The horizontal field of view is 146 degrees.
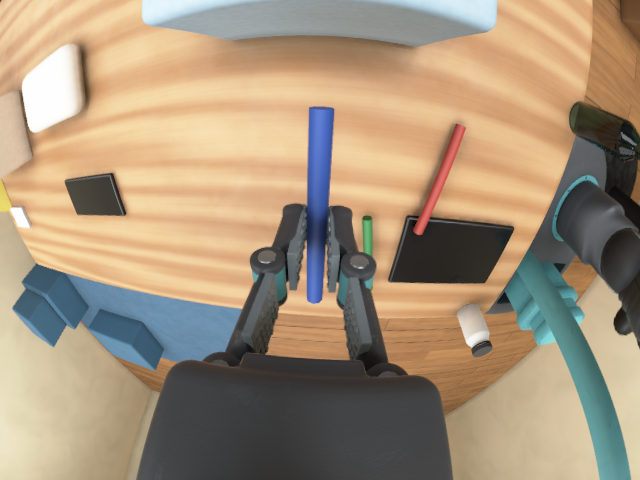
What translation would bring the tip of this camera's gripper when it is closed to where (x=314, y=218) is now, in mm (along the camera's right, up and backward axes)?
(-1, 10, 2)

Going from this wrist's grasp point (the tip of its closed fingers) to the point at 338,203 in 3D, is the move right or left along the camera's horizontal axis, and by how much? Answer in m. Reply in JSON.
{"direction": "right", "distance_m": 0.023}

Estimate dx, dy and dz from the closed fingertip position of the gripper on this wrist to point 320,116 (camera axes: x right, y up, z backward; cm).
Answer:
(0.2, 5.3, 3.4)

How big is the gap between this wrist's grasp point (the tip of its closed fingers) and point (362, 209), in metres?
0.157

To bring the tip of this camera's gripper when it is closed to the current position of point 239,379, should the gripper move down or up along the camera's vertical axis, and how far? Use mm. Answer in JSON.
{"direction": "down", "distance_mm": 33}

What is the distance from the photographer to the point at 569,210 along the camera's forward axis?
326mm

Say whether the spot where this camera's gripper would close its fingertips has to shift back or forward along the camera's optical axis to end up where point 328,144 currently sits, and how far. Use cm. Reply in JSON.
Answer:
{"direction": "back", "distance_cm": 2.5}

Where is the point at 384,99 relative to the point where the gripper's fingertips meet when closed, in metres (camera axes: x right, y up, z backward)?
(0.063, 0.130, -0.070)

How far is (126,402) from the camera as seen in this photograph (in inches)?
84.88

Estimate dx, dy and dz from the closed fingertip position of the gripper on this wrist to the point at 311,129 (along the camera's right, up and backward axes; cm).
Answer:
(-0.2, 4.9, 2.9)

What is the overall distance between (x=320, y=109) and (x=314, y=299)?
125 millimetres

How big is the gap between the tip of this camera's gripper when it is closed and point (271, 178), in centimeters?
15.1

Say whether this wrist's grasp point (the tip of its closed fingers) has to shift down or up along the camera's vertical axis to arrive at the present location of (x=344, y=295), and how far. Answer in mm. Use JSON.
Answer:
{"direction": "down", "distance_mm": 26}

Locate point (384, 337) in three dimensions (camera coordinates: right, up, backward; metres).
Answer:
(0.351, -0.530, -1.271)

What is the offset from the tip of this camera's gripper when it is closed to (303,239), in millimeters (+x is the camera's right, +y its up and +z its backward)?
(-7, -1, -3)

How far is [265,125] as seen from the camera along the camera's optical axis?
0.746 ft

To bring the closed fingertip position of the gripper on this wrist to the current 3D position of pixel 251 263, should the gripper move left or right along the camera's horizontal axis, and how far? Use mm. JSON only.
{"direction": "left", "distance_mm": 26}

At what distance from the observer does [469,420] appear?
212.5 centimetres
